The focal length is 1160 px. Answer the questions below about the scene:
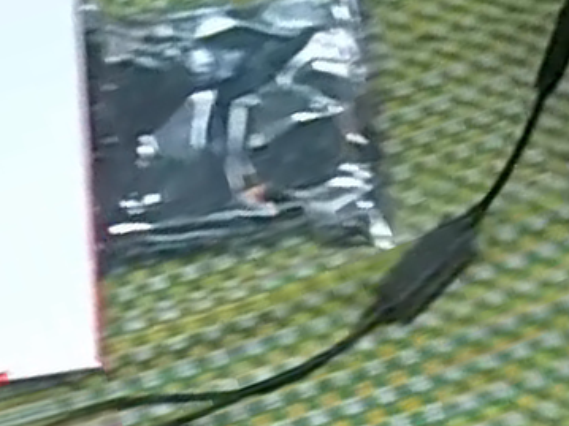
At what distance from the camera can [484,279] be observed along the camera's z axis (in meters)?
0.63

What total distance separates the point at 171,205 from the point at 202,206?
0.02 m

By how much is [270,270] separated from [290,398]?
73mm

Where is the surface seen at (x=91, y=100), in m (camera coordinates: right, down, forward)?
(-0.109, -0.063, 0.650)

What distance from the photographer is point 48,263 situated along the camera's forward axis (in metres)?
0.58

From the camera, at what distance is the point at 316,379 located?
0.61 meters

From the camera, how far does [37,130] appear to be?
60.6 centimetres

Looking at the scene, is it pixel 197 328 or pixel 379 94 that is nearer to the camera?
pixel 197 328

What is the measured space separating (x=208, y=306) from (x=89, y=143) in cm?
10.8

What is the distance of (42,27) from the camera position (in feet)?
2.10

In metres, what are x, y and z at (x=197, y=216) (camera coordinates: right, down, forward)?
(-0.049, 0.002, 0.648)

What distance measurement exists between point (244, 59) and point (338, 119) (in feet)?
0.23

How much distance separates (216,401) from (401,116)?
198mm

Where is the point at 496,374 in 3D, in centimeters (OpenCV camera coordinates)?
(11.1, 8.4, 61.1)

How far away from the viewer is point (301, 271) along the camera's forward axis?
0.63 meters

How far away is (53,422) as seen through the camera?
1.951 feet

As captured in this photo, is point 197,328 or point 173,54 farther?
point 173,54

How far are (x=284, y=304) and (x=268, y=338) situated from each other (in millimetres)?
20

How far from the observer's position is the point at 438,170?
66.3 cm

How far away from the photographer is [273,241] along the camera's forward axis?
0.64m
